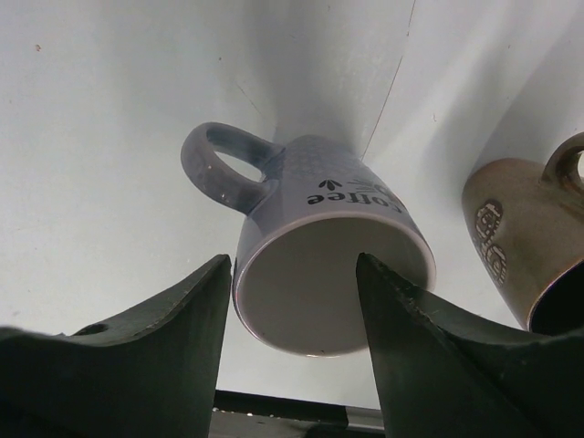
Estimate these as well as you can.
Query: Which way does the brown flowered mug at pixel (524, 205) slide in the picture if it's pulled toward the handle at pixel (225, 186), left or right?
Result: left
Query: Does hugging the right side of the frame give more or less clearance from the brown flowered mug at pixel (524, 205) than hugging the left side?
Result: less
